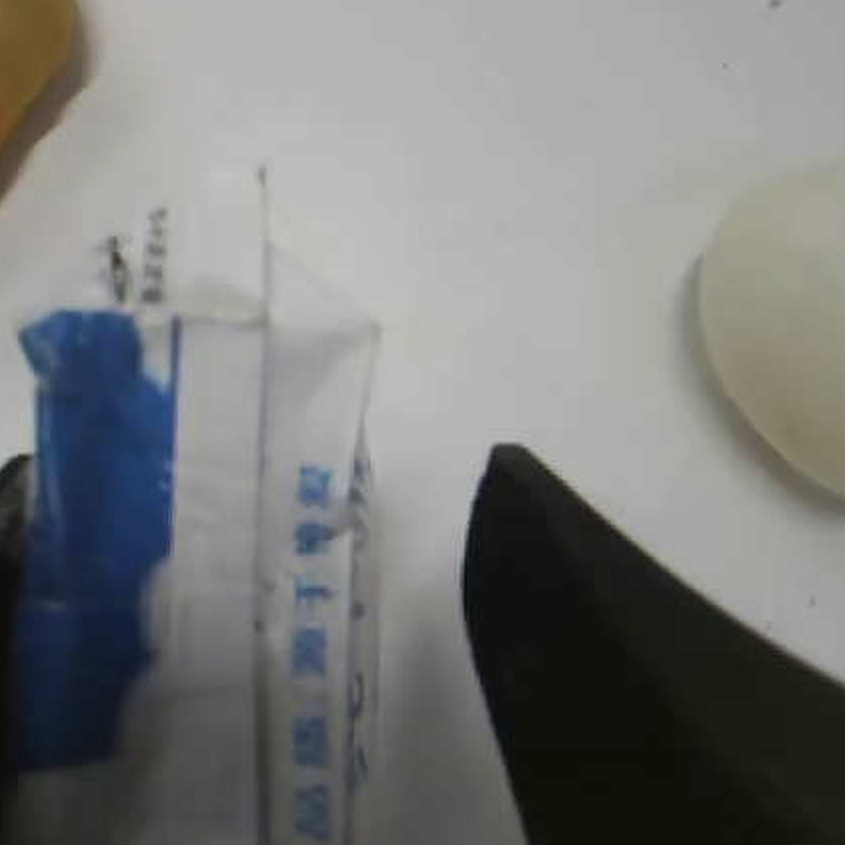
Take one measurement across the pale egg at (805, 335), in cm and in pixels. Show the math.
Real size: about 5.3 cm
Edge pixels: (805, 169), (805, 477)
Size in pixels = 477 - 169 = 308 px
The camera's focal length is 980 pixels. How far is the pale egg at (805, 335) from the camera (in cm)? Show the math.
Depth = focal length * real size / size in pixels = 980 * 5.3 / 308 = 16.9 cm
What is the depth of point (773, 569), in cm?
18.3
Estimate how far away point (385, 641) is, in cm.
18.3
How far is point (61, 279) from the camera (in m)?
0.203
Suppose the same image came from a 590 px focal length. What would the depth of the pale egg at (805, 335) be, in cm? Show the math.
Depth = focal length * real size / size in pixels = 590 * 5.3 / 308 = 10.2 cm
